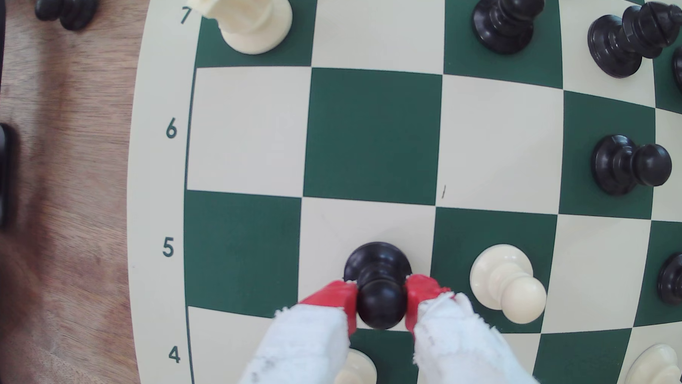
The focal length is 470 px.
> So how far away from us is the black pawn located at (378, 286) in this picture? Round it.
11 cm
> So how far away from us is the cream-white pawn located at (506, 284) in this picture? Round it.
11 cm
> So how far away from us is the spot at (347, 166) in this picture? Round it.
13 cm
